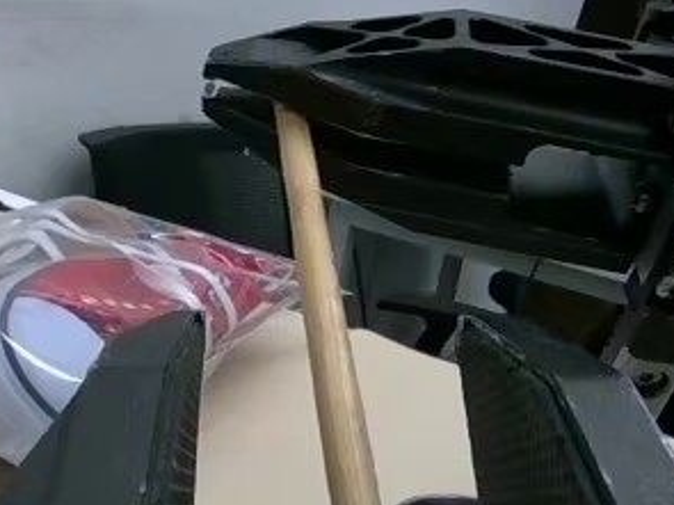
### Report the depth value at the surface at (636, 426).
It's about 7.3 centimetres away.

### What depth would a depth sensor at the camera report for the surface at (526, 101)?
Maybe 12.3 centimetres.

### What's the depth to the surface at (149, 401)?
The camera is 7.3 centimetres from the surface at (149, 401).

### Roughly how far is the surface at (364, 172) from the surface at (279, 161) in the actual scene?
It comes to 1.3 centimetres.

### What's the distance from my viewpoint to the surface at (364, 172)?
Somewhere near 12.7 centimetres.

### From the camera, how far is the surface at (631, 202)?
13.1 centimetres or so.

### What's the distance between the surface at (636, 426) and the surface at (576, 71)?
6.2 centimetres

